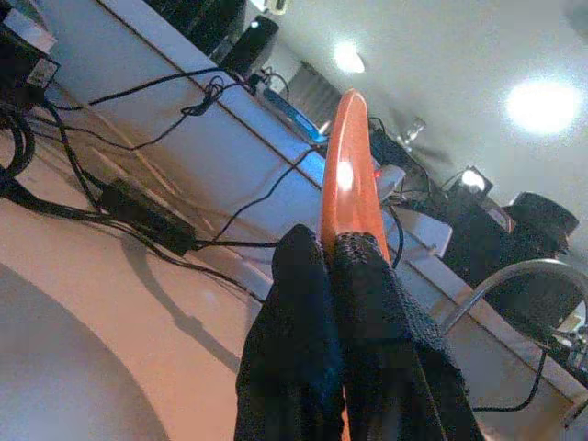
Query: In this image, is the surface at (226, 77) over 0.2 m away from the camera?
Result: Yes
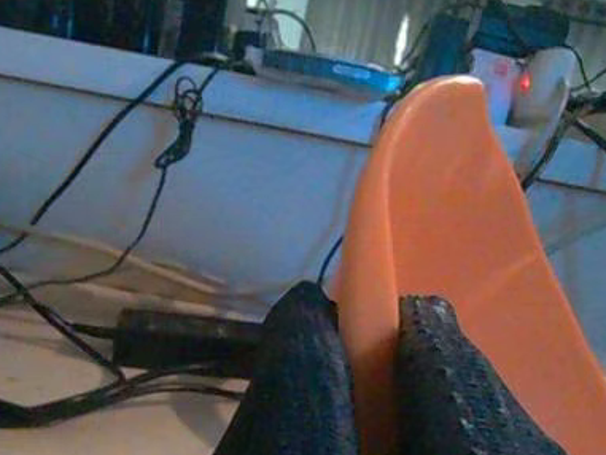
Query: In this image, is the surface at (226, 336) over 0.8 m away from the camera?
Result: No
